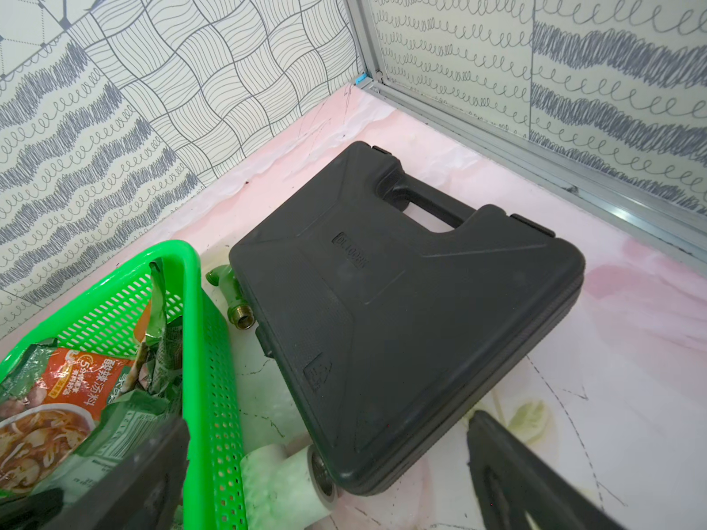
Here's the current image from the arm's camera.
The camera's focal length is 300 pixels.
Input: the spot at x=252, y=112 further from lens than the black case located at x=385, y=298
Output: Yep.
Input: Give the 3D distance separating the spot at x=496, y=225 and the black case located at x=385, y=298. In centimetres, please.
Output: Roughly 8.5 cm.
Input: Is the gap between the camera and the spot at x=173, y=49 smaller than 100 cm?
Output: Yep.
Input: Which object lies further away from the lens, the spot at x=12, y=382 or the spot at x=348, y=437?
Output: The spot at x=12, y=382.
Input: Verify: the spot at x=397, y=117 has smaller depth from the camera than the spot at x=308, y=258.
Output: Nope.
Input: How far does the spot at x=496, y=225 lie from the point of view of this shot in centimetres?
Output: Roughly 20.7 cm.
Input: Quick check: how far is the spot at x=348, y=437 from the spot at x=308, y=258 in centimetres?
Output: Roughly 13.0 cm.
